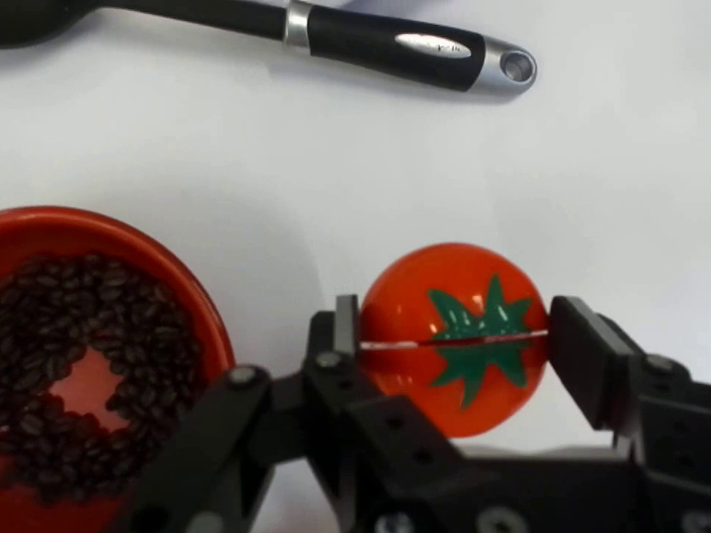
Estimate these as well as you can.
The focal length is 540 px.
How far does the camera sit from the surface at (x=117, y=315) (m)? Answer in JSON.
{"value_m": 0.260}
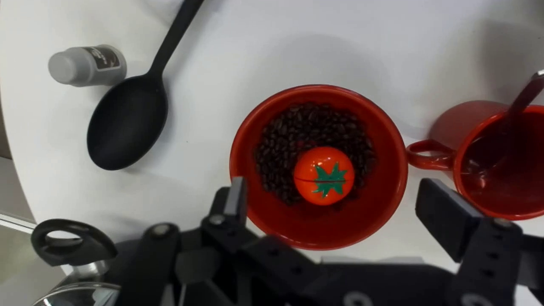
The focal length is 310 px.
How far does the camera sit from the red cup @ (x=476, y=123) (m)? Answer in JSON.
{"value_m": 0.239}
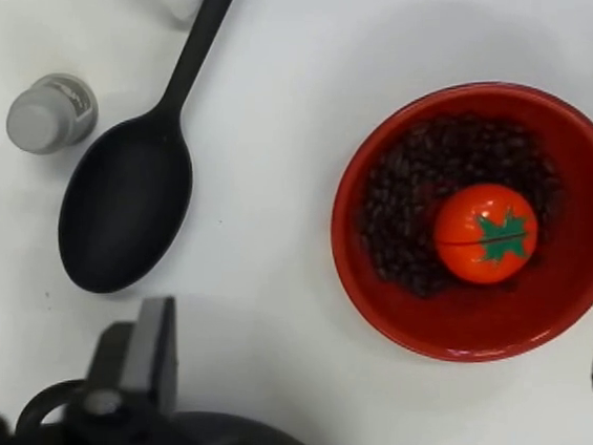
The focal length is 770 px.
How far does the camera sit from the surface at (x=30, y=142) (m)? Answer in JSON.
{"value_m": 0.423}
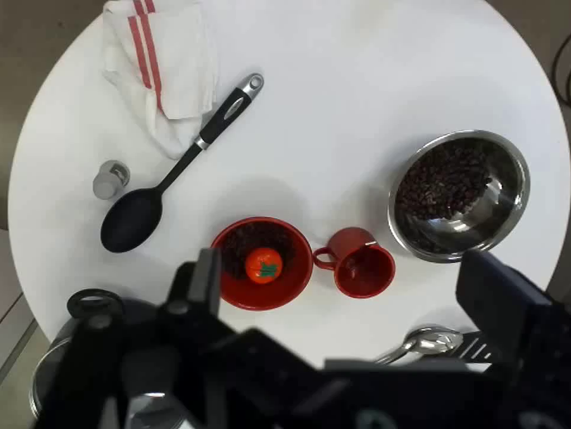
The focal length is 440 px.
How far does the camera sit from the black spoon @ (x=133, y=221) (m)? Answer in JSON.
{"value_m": 0.644}
